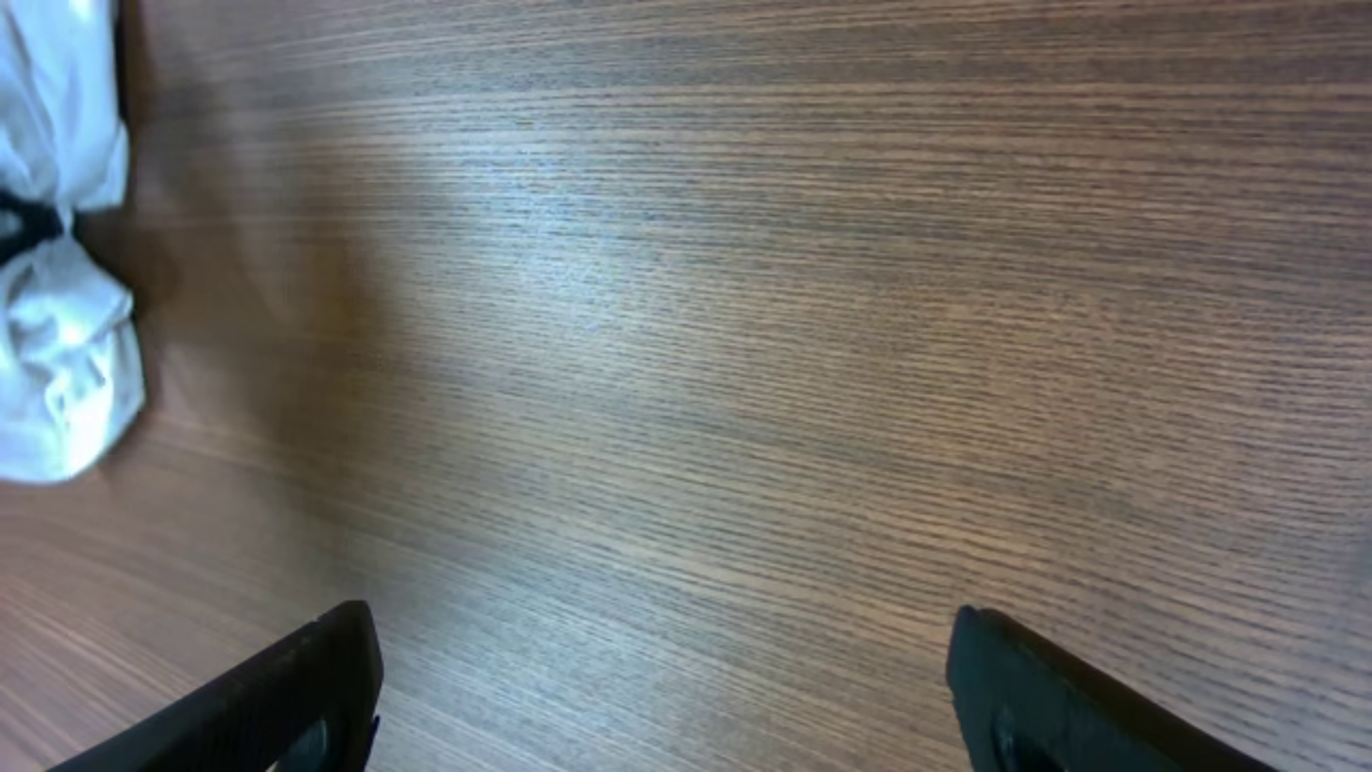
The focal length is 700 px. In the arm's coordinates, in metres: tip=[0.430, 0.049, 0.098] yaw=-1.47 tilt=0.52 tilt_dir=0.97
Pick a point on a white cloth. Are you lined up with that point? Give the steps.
White cloth: pixel (69, 344)
Going straight down, the gripper lands at: (836, 473)
Error right in the image ~ -0.351 m
Error up in the image ~ 0.029 m
Image right, in the arm's axes = (cos(yaw), sin(yaw)) = (cos(-1.47), sin(-1.47)) = (0.101, -0.995)
Image up, in the arm's axes = (-sin(yaw), cos(yaw)) = (0.995, 0.101)
Move = error right * image right + error up * image up = -0.351 * (0.101, -0.995) + 0.029 * (0.995, 0.101) = (-0.007, 0.352) m
Goal = tip + move = (0.430, 0.049) + (-0.007, 0.352) = (0.423, 0.401) m
Length of the move = sqrt((-0.007)**2 + 0.352**2) = 0.352 m
Lined up (within 0.02 m)? 0.352 >= 0.02, so no
